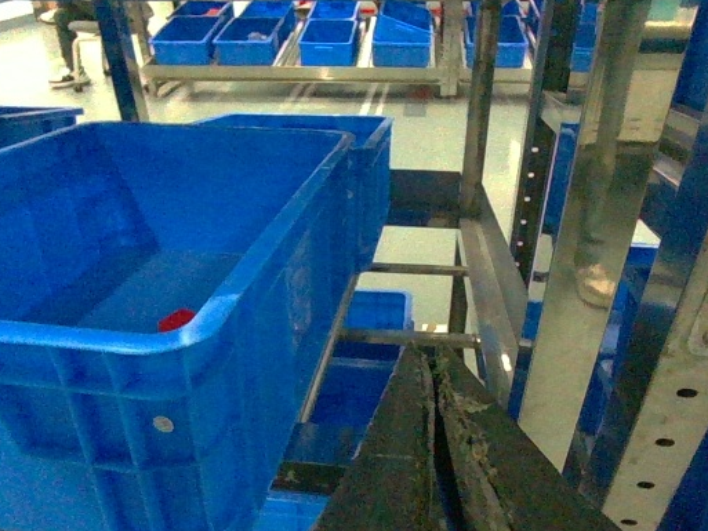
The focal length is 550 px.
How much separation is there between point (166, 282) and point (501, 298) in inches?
18.27

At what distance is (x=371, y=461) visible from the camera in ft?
0.225

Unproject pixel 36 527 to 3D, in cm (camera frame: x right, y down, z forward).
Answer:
(-17.8, 14.8, 30.7)

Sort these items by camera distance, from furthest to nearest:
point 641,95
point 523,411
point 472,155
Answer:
1. point 472,155
2. point 523,411
3. point 641,95

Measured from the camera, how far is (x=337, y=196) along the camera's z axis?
1.776ft

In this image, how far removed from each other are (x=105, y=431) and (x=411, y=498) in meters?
0.239

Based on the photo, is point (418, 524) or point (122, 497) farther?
point (122, 497)

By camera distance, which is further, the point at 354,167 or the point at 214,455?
the point at 354,167

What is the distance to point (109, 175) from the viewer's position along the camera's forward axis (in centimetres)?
68.7

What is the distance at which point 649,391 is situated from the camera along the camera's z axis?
36.3cm

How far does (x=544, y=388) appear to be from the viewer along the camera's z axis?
0.328 metres

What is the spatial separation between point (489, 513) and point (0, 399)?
0.266 m

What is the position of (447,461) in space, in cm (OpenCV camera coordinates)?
(1.3, 2.7, 7.5)

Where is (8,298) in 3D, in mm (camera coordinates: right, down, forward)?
(-339, 33, 544)

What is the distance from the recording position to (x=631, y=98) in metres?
0.239

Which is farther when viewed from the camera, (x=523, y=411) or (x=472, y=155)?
(x=472, y=155)

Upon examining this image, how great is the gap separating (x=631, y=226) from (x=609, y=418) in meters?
0.213

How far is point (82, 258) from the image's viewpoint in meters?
0.656

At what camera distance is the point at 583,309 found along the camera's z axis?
299 mm

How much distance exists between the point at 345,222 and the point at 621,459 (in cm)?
34.5

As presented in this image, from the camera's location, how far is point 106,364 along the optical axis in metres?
0.236

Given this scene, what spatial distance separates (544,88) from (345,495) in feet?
2.914

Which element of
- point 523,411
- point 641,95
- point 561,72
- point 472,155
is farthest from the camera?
point 472,155
